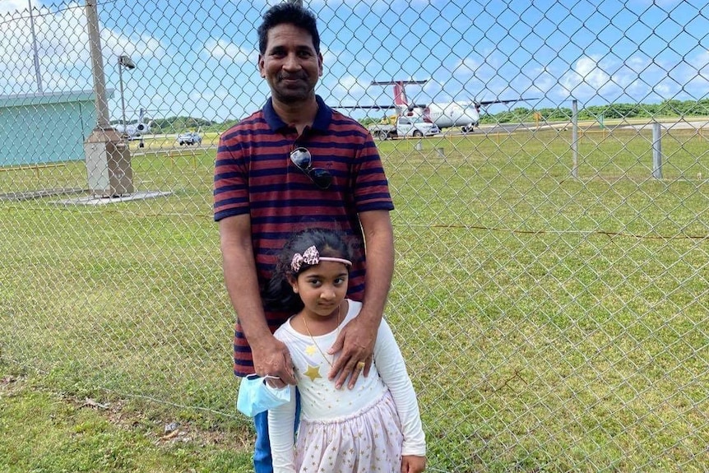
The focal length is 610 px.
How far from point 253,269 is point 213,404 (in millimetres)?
1672

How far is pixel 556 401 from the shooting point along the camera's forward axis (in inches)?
126

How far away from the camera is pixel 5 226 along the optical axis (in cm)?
848

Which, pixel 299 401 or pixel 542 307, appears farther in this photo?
pixel 542 307

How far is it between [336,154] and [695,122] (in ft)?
4.16

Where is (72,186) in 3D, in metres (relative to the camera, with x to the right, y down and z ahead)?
(-5.68, -1.01, 12.23)

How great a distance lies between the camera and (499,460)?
268 cm

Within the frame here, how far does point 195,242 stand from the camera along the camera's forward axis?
23.2 feet

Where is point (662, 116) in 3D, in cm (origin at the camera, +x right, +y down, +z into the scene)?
(106, -41, 208)

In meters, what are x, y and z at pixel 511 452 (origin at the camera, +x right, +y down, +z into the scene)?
(0.71, 0.97, 2.73)

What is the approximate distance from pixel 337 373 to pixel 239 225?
0.54 m

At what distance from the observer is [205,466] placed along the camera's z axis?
2.79 meters

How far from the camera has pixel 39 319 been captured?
14.9ft

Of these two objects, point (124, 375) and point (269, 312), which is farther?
point (124, 375)

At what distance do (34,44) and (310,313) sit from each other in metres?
3.12

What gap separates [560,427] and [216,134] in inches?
89.5

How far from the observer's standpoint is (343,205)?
6.31ft

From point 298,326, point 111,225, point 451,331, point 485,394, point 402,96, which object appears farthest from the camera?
point 111,225

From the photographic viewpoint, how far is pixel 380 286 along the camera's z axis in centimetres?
186

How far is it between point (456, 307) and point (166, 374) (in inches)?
85.2

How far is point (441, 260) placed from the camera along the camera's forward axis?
5754mm

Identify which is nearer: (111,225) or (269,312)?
(269,312)

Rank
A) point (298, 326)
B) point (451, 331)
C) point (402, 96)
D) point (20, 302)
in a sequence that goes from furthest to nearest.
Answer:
1. point (20, 302)
2. point (451, 331)
3. point (402, 96)
4. point (298, 326)
